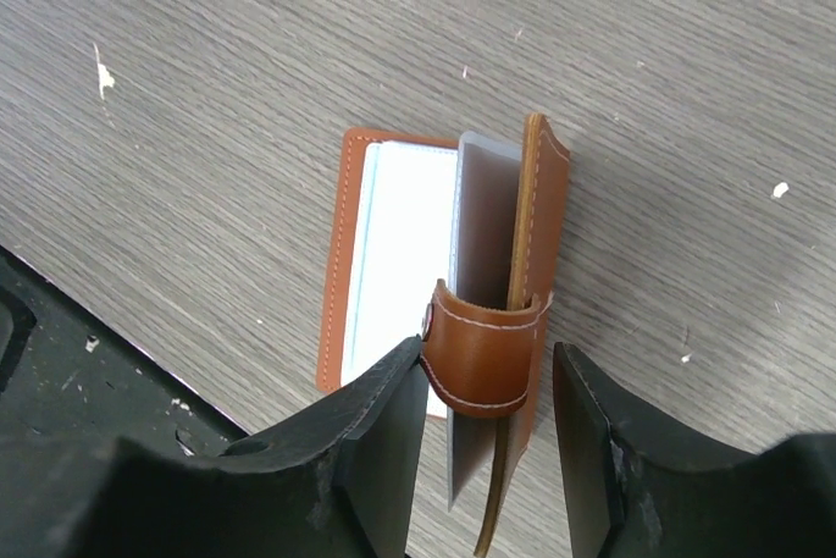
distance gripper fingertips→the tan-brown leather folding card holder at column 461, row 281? 28 mm.
